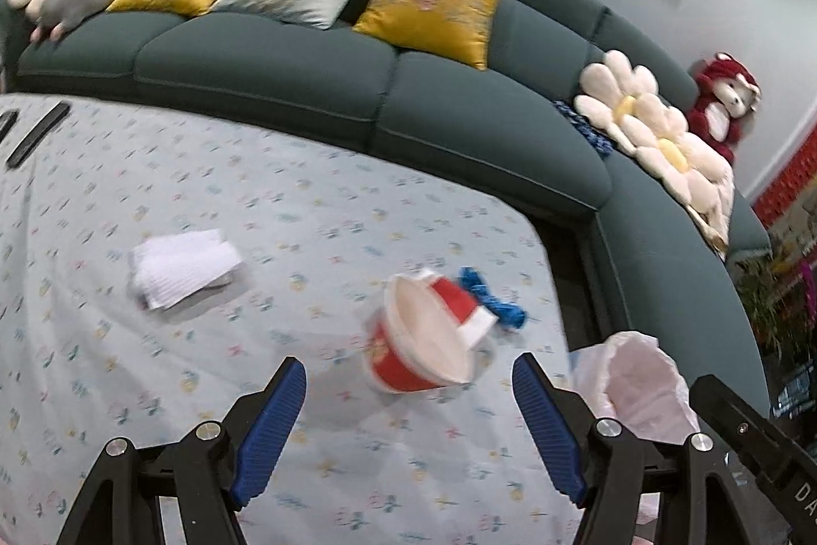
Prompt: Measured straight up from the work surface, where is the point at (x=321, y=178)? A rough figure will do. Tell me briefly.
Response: Its height is 0 inches.

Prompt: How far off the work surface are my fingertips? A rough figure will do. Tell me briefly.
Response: The drop is 6 inches.

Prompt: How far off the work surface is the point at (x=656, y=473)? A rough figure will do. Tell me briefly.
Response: Its height is 9 inches.

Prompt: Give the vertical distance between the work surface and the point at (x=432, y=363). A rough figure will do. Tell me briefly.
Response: It's 3 inches up.

